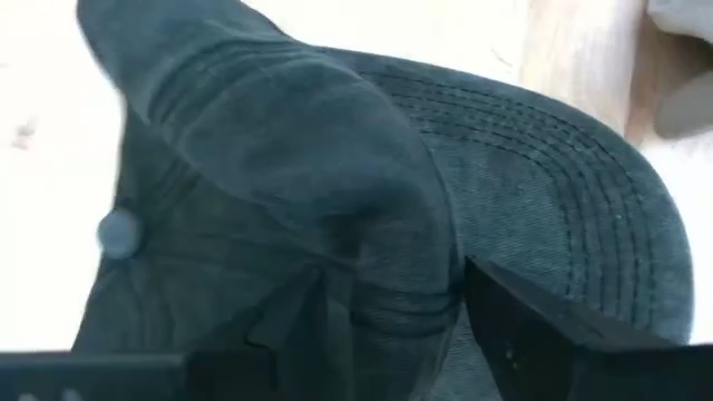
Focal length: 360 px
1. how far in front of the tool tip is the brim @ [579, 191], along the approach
1.4cm
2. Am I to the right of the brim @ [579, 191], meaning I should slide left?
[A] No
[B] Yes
A
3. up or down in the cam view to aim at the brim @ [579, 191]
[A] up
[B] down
A
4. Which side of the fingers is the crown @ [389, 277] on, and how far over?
0.2cm to the left
